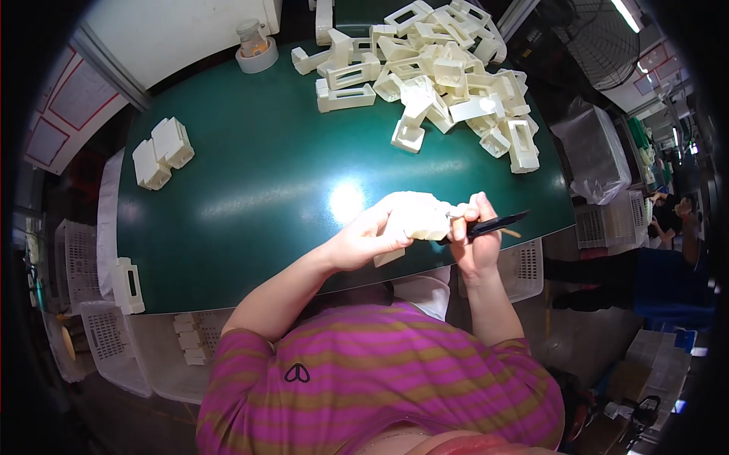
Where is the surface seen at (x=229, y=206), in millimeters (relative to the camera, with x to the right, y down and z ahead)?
(-247, -47, 363)

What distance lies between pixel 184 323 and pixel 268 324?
71.7cm

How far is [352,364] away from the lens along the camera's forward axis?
0.728 feet

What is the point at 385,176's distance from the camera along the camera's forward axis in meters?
0.400

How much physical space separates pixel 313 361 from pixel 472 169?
42.3 centimetres

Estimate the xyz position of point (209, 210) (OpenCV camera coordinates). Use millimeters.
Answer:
(-289, -41, 356)

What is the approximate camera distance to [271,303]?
284 millimetres

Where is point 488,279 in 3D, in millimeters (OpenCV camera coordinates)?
(172, 65, 294)

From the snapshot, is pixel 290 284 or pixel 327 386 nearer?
pixel 327 386

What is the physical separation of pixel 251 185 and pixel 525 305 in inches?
66.95

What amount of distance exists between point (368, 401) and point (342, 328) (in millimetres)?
110

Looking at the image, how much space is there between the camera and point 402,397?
18.5cm

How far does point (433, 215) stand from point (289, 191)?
0.813ft

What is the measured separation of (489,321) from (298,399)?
0.300 meters

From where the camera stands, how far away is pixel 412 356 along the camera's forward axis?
23.6cm

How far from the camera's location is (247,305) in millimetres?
295

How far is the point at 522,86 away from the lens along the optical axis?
443 mm

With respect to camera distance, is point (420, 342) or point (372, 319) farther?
point (372, 319)

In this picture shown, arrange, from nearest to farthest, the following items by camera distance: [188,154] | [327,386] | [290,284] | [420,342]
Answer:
[327,386] < [420,342] < [290,284] < [188,154]

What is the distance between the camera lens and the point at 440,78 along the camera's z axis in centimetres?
35.0

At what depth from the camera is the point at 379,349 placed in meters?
0.246

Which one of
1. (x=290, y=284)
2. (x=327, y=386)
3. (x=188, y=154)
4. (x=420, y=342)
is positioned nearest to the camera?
(x=327, y=386)

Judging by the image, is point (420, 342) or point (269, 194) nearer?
point (420, 342)
